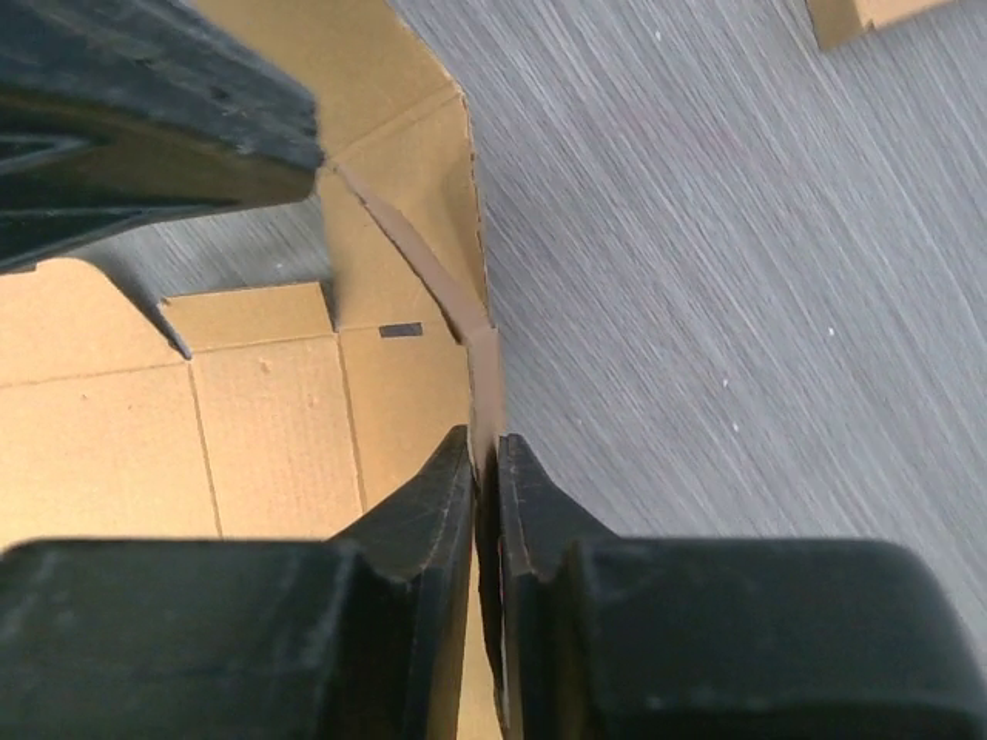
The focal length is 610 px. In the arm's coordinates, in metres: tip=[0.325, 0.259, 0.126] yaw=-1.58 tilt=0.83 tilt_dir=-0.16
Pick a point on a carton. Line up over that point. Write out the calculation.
Carton: pixel (316, 393)
Going straight down, the gripper lands at: (445, 397)
Offset right in the image: about -0.054 m
Offset up in the image: about 0.002 m
Image right, in the arm's axes = (cos(yaw), sin(yaw)) = (cos(-1.58), sin(-1.58)) = (-0.009, -1.000)
Image up, in the arm's axes = (-sin(yaw), cos(yaw)) = (1.000, -0.009)
Move = offset right * image right + offset up * image up = -0.054 * (-0.009, -1.000) + 0.002 * (1.000, -0.009) = (0.002, 0.054) m
New position = tip + move = (0.325, 0.259) + (0.002, 0.054) = (0.327, 0.313) m
Distance to move = sqrt(0.002^2 + 0.054^2) = 0.054 m
Lined up to begin with (within 0.02 m)? 0.054 >= 0.02, so no
